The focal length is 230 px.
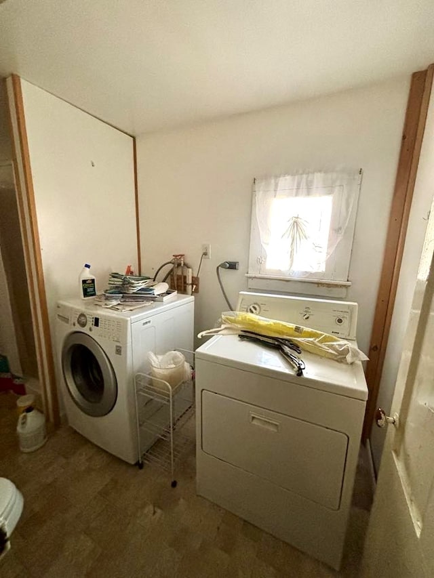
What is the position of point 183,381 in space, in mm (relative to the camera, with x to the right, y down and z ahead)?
(-204, 566, 1386)

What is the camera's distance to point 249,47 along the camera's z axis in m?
1.12

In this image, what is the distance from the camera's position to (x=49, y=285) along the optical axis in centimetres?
158

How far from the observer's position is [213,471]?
1180mm

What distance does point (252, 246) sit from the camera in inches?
69.2

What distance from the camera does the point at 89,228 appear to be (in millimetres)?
1821

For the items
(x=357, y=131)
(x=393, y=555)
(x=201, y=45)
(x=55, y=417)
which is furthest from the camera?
(x=55, y=417)

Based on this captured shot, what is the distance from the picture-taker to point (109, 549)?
105 centimetres

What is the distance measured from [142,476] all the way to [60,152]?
2.18m

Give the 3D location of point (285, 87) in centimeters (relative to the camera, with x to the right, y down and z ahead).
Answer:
(42, -123, 139)

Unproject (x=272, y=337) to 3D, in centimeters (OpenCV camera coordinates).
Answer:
(30, 26, 123)

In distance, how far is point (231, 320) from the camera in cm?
139

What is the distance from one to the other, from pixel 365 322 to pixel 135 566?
5.80ft

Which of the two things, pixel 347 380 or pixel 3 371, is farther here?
pixel 3 371

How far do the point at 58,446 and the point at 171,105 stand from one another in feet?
8.19

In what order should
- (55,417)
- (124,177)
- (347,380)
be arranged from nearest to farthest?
(347,380)
(55,417)
(124,177)

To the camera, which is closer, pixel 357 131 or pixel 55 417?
pixel 357 131

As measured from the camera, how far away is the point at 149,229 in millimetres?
2180

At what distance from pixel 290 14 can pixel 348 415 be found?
5.32 feet

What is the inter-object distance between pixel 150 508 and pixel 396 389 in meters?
1.34

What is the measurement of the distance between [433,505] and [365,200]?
58.5 inches

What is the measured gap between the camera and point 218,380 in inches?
41.6

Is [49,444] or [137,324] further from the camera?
[49,444]
